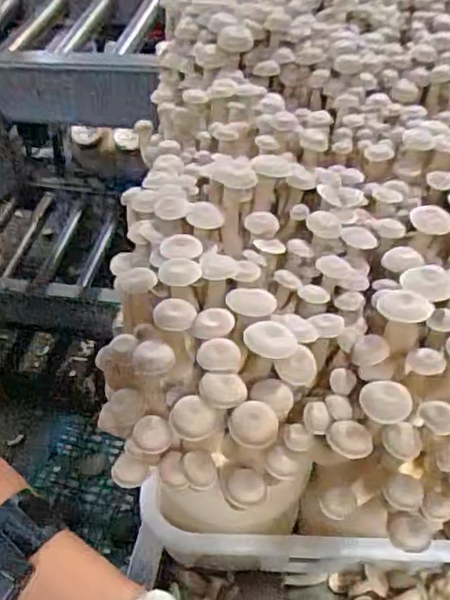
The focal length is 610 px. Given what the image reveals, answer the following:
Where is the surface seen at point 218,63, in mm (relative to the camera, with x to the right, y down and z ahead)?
(-13, -260, 771)

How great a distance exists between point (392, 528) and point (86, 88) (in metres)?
1.232

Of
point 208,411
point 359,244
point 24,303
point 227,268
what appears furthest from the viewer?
point 24,303

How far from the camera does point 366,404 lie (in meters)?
0.383

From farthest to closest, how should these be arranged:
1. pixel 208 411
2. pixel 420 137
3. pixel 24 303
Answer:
pixel 24 303 → pixel 420 137 → pixel 208 411

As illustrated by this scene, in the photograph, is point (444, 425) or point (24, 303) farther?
point (24, 303)

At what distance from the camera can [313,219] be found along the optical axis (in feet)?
1.666

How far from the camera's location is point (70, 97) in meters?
1.423

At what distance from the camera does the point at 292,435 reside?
39.0 centimetres

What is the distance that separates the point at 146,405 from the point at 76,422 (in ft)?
4.146

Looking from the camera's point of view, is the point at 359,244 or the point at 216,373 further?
the point at 359,244

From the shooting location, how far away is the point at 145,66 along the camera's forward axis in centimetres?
135.5

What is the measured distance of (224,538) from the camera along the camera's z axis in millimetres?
504

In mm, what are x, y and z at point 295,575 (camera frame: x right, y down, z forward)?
(70, 270, 573)

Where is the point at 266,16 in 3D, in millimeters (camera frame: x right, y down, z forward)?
(42, -321, 812)

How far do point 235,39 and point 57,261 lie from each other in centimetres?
188.3

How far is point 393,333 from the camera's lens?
0.442 metres

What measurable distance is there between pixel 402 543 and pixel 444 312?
0.512ft

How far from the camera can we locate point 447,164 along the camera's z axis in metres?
0.633

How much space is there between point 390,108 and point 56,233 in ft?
6.461

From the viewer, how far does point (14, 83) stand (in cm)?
142.0

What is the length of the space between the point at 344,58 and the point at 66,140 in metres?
1.588

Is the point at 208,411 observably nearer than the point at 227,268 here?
Yes
